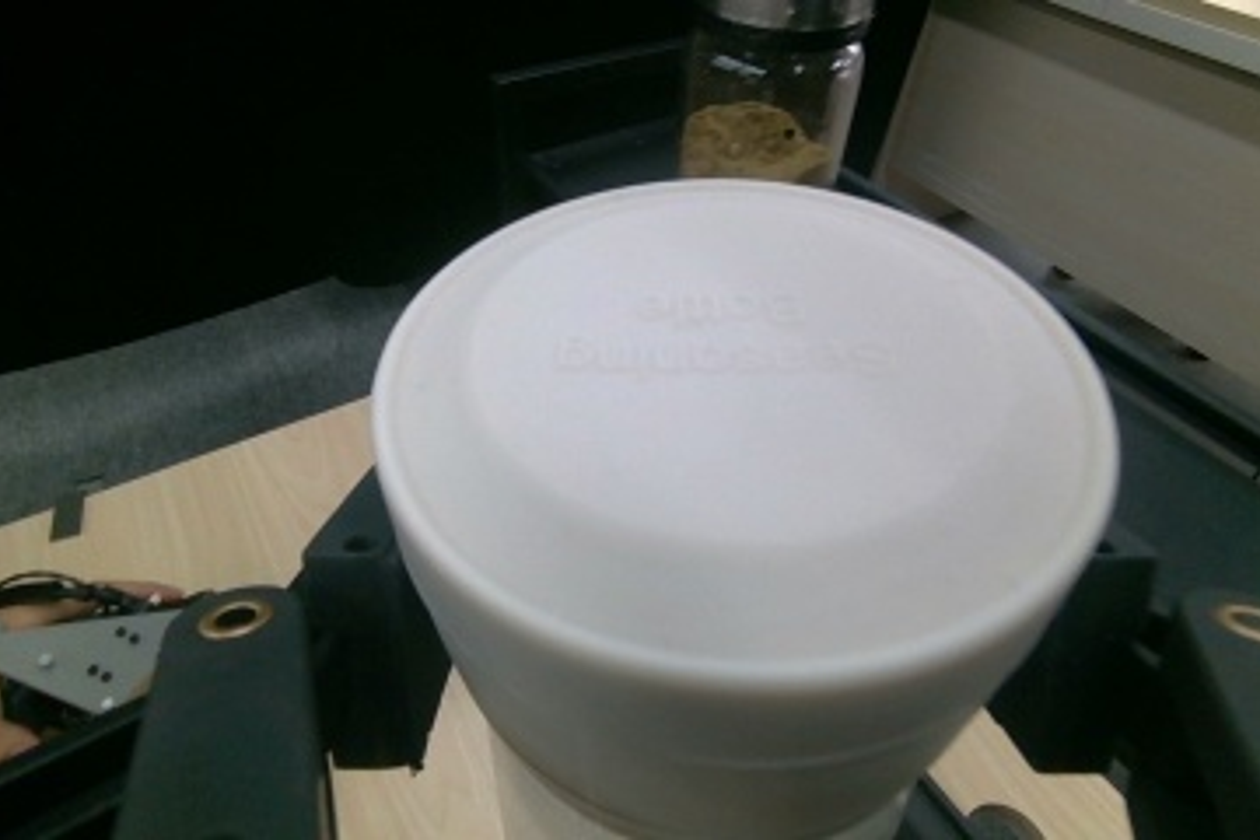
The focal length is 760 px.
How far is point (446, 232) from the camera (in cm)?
142.0
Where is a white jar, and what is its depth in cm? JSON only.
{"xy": [747, 474], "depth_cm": 6.0}
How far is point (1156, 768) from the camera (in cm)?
6.9
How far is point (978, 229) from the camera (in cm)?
215.9
